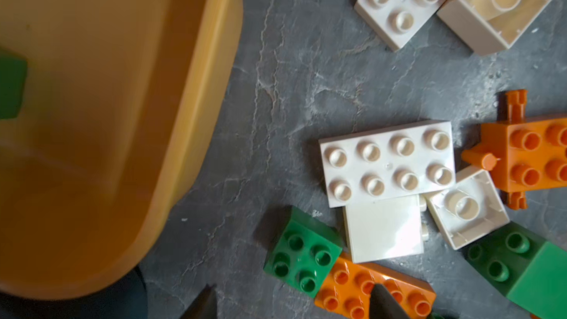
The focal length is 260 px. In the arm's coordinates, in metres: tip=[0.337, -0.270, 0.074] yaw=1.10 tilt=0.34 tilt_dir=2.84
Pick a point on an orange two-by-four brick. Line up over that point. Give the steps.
Orange two-by-four brick: at (346, 296)
Where the gripper would land: (298, 245)
Offset right in the picture ≈ 0.028 m
Offset up in the picture ≈ -0.034 m
Picture right, in the arm's axes = (cos(yaw), sin(yaw)) = (cos(1.10), sin(1.10)) = (0.454, 0.891)
Picture up, in the arm's axes = (-sin(yaw), cos(yaw)) = (-0.891, 0.454)
Move = offset right × picture right + offset up × picture up = 0.028 × (0.454, 0.891) + (-0.034) × (-0.891, 0.454) = (0.043, 0.010) m
Goal = tip + move = (0.337, -0.270) + (0.043, 0.010) = (0.380, -0.260) m
Distance to move = √(0.043² + 0.010²) = 0.044 m
Lined up to begin with (within 0.02 m)? 0.044 ≥ 0.02, so no
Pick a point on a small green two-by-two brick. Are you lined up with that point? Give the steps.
Small green two-by-two brick: at (302, 253)
Where the gripper would land: (298, 245)
Offset right in the picture ≈ 0.003 m
Offset up in the picture ≈ -0.003 m
Picture right, in the arm's axes = (cos(yaw), sin(yaw)) = (cos(1.10), sin(1.10)) = (0.454, 0.891)
Picture up, in the arm's axes = (-sin(yaw), cos(yaw)) = (-0.891, 0.454)
Move = offset right × picture right + offset up × picture up = 0.003 × (0.454, 0.891) + (-0.003) × (-0.891, 0.454) = (0.004, 0.001) m
Goal = tip + move = (0.337, -0.270) + (0.004, 0.001) = (0.341, -0.269) m
Distance to move = √(0.004² + 0.001²) = 0.004 m
Lined up (within 0.02 m)? 0.004 < 0.02, so yes
